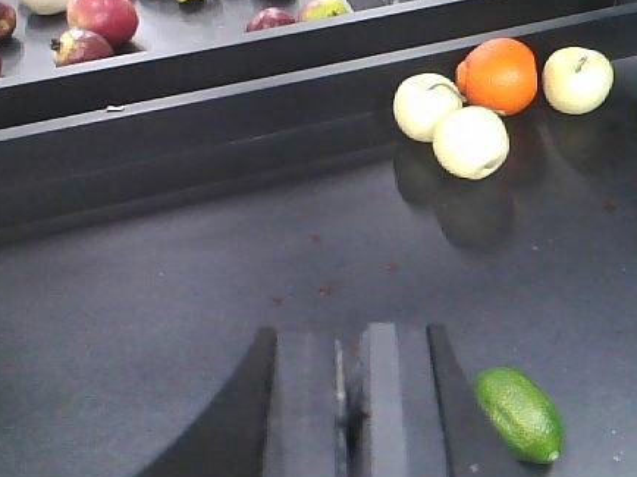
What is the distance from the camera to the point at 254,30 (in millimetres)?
990

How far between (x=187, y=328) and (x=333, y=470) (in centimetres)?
63.2

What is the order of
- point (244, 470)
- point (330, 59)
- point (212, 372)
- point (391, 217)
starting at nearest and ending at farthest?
point (244, 470) < point (212, 372) < point (391, 217) < point (330, 59)

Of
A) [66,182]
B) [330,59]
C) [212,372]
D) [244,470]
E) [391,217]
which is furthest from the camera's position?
[330,59]

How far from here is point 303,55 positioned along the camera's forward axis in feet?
3.191

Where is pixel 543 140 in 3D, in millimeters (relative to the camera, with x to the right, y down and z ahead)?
(269, -118, 849)

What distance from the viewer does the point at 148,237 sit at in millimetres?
798

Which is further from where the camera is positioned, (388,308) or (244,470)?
(388,308)

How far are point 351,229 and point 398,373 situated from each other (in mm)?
672

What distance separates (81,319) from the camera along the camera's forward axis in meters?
0.724

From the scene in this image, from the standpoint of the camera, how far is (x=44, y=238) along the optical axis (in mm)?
811

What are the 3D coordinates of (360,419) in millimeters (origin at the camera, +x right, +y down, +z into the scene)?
(5, 24, 97)

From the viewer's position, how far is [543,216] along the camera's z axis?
75.9 cm

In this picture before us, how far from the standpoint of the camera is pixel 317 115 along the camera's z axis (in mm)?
909

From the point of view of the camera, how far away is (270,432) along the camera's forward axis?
9.3 cm

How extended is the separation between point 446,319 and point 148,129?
0.427 metres

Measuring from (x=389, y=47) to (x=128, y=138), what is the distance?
38.2 cm

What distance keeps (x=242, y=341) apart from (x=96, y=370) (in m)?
0.135

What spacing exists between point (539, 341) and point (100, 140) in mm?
543

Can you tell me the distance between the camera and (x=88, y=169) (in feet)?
2.889

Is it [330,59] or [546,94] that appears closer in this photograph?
[546,94]

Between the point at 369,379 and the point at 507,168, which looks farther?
the point at 507,168

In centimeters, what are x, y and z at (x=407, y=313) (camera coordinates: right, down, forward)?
(8.4, 7.1, 68.6)
